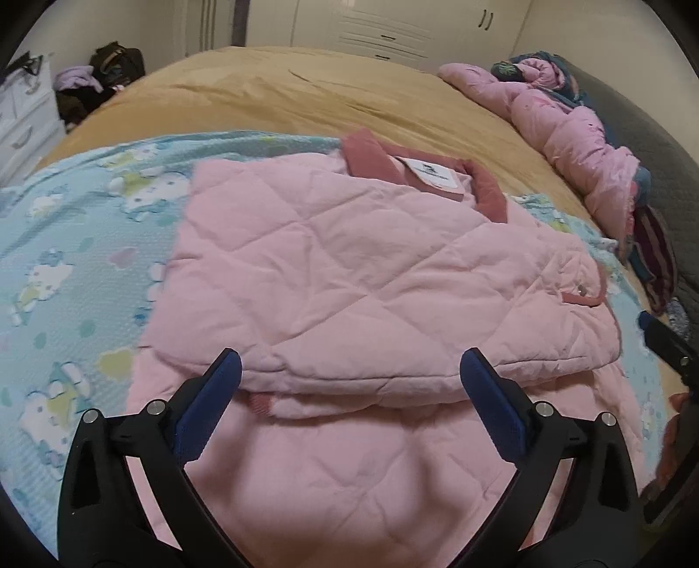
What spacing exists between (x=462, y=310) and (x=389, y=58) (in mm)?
2497

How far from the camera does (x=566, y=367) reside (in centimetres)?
16.0

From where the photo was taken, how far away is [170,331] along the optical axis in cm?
12.7

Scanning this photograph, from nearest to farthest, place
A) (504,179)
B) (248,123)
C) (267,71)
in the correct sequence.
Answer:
(248,123) < (504,179) < (267,71)

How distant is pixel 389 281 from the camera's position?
16.5 centimetres

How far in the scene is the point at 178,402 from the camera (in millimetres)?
67

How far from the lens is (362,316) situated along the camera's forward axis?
0.475 ft

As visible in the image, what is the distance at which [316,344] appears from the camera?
0.429ft

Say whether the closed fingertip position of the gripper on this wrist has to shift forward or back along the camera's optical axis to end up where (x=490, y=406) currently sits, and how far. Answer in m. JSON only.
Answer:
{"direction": "back", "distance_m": 0.052}

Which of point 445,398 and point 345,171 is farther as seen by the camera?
point 345,171

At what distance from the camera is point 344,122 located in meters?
0.42

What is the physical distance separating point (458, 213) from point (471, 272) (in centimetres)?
6.3

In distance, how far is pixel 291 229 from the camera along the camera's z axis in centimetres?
17.6

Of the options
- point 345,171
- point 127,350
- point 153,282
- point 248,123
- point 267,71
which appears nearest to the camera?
point 127,350

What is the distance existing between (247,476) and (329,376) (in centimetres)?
8.1

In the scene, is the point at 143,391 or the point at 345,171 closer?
the point at 143,391

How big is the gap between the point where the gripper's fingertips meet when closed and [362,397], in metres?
0.03

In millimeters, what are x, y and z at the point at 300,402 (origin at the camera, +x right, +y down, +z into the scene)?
(-27, 67, 134)

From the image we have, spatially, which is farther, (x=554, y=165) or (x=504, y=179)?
(x=554, y=165)

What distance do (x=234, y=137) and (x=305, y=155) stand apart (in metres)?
0.14

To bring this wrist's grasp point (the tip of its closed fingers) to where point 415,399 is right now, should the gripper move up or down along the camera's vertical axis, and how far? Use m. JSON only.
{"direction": "down", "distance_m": 0.034}

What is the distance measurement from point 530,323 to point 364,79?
884mm

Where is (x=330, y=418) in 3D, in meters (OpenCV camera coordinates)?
(-0.011, 0.084, 0.147)

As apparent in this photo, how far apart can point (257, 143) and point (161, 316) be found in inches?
10.67

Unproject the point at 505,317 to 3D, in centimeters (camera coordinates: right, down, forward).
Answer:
(10.4, 2.6, 15.7)

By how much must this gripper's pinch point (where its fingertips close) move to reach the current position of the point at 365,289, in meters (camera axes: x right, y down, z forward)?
(0.010, -0.029, 0.030)

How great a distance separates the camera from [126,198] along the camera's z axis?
9.18 inches
